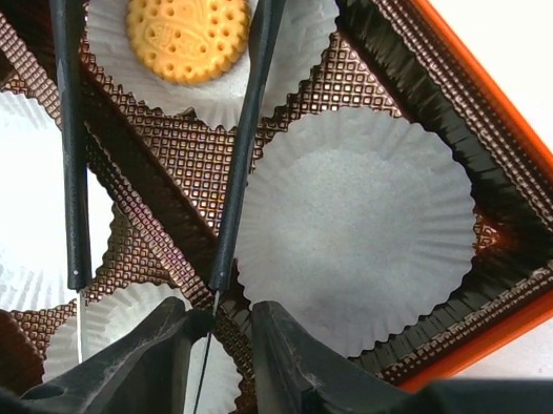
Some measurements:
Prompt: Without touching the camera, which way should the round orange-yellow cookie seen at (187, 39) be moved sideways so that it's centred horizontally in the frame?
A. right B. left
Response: A. right

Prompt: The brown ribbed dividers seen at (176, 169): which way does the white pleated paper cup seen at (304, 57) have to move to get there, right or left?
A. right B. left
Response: B. left

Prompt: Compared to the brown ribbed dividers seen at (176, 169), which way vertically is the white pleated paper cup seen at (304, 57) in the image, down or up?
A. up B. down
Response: A. up

